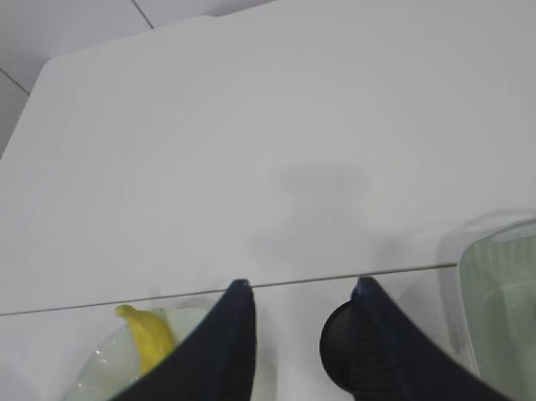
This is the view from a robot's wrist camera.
- Say the depth of the holder @ column 337, row 344. [inches] Roughly is fine. Tell me briefly.
- It's 17 in away.
- what in-plane offset gets the end effector aligned with the holder @ column 337, row 344 in the wrist cam view
[inches] Roughly is fine. Tell me briefly.
- 2 in to the right and 10 in down.
